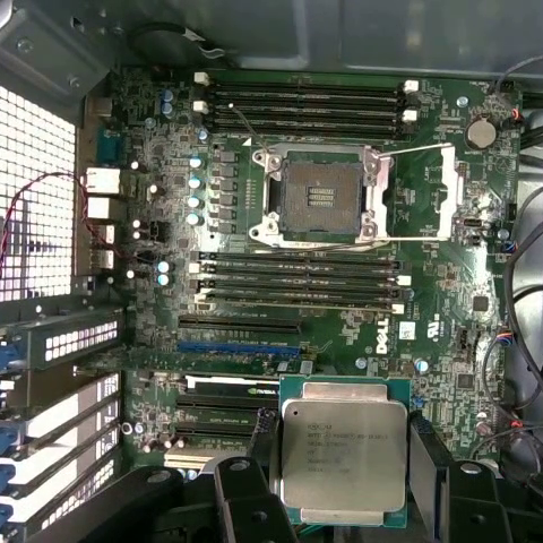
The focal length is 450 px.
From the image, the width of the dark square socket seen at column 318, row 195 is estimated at 58 millimeters.
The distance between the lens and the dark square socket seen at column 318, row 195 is 328 millimeters.
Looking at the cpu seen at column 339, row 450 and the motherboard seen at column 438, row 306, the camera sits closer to the cpu.
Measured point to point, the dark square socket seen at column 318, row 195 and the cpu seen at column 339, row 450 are 213 millimeters apart.
